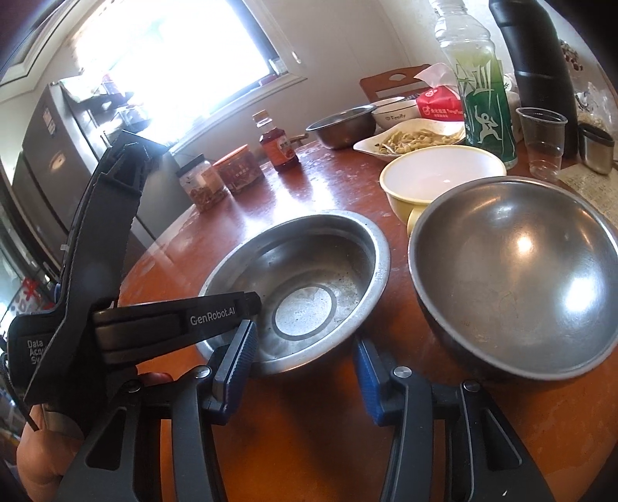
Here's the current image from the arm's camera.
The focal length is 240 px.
The spot at pixel (368,230) sits 5.8 inches from the camera.
Ranking the spot at pixel (170,236) and the spot at pixel (214,342) by depth, the farther comes out as the spot at pixel (170,236).
The photo places the spot at pixel (349,368) at a depth of 5.3 inches.
